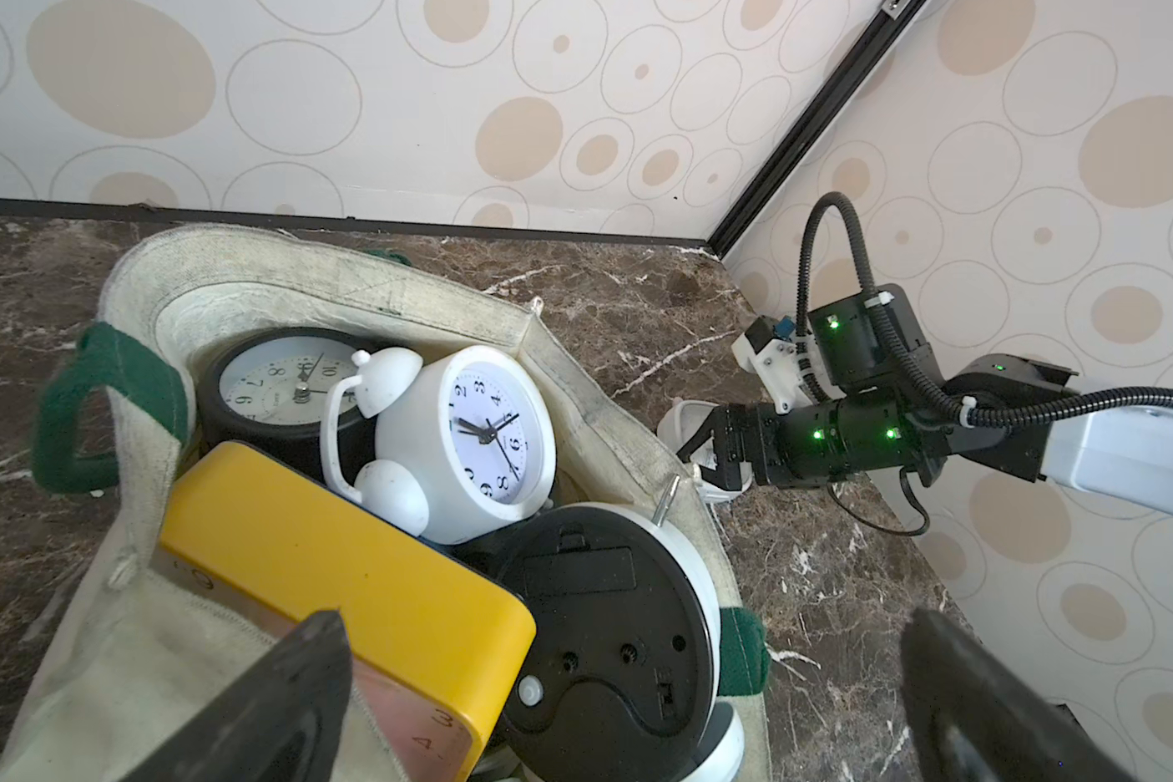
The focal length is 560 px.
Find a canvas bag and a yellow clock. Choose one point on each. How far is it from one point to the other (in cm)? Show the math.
Canvas bag: pixel (145, 654), depth ≈ 14.9 cm
Yellow clock: pixel (268, 546), depth ≈ 19.2 cm
Gap in the image plane ≈ 1.2 cm
Depth gap = 19.2 - 14.9 = 4.3 cm
Straight-line distance = √(gap in the image plane² + depth gap²) = √(1.2² + 4.3²) = 4.5 cm
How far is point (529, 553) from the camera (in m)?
0.268
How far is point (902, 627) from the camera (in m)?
0.601
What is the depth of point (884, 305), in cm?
40.2
